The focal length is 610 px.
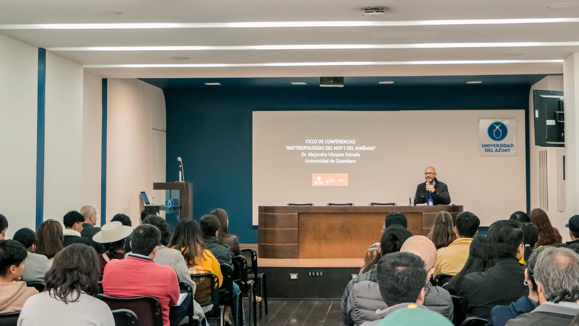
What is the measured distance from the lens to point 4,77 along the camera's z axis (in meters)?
6.63

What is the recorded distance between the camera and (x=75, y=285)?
2.81 meters

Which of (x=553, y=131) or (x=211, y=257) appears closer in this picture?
(x=211, y=257)

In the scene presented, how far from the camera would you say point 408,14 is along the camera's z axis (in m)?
5.86

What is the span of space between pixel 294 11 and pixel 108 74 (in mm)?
4482

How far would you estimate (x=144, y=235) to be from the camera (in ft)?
12.5

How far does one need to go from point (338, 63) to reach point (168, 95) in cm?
494

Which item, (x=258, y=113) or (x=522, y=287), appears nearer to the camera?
(x=522, y=287)

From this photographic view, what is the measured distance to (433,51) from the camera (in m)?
7.58

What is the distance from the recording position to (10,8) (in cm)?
563

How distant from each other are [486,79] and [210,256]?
24.0 feet

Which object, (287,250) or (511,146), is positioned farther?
(511,146)

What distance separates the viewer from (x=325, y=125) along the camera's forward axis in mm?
11842

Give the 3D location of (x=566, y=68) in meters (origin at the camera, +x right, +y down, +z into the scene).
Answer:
(3.69, -1.25, 7.97)

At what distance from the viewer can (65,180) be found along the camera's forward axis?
8.06 m

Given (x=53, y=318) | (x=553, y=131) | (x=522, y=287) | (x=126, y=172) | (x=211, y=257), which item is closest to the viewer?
(x=53, y=318)

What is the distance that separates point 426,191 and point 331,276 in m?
2.32

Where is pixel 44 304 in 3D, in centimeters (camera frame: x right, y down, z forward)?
(-111, 64, 278)

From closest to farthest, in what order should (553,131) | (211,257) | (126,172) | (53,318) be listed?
(53,318) → (211,257) → (553,131) → (126,172)

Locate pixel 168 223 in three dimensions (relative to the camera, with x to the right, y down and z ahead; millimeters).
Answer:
(-2145, 1076, 10843)

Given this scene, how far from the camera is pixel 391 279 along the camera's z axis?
86.7 inches

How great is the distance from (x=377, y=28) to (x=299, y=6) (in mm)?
1193

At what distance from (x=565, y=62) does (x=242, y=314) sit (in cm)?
552
